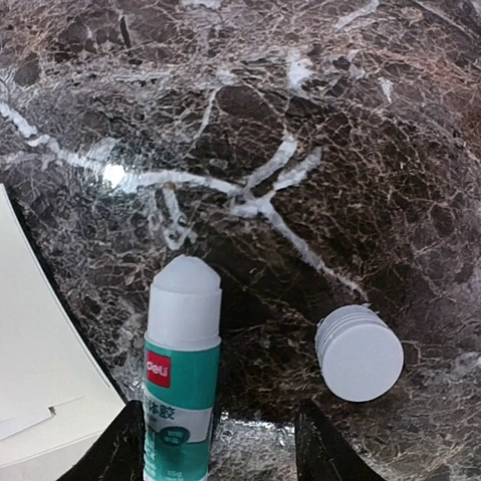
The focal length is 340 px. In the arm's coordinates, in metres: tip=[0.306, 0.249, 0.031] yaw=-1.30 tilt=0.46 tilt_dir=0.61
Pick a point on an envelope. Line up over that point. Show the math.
Envelope: pixel (10, 394)
Where the gripper would land: (228, 390)
Gap right in the picture ≈ -0.102 m
Gap up in the picture ≈ -0.019 m
Picture right, in the arm's axes = (cos(yaw), sin(yaw)) = (cos(-1.30), sin(-1.30)) = (0.267, -0.964)
Picture up, in the arm's axes = (-sin(yaw), cos(yaw)) = (0.964, 0.267)
Move = gap right × picture right + gap up × picture up = -0.102 × (0.267, -0.964) + (-0.019) × (0.964, 0.267) = (-0.046, 0.093) m
New position = tip + move = (0.306, 0.249) + (-0.046, 0.093) = (0.260, 0.342) m
Length of the move = √((-0.046)² + 0.093²) = 0.104 m
Lined up before moving (within 0.02 m)? 0.104 ≥ 0.02, so no
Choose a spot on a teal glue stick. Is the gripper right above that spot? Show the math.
Teal glue stick: pixel (182, 335)
Where the gripper would land: (228, 390)
Gap right in the picture ≈ -0.009 m
Gap up in the picture ≈ 0.026 m
Picture right, in the arm's axes = (cos(yaw), sin(yaw)) = (cos(-1.30), sin(-1.30)) = (0.267, -0.964)
Picture up, in the arm's axes = (-sin(yaw), cos(yaw)) = (0.964, 0.267)
Move = gap right × picture right + gap up × picture up = -0.009 × (0.267, -0.964) + 0.026 × (0.964, 0.267) = (0.023, 0.016) m
New position = tip + move = (0.306, 0.249) + (0.023, 0.016) = (0.329, 0.265) m
Length of the move = √(0.023² + 0.016²) = 0.028 m
Lined up (within 0.02 m)? 0.028 ≥ 0.02, so no
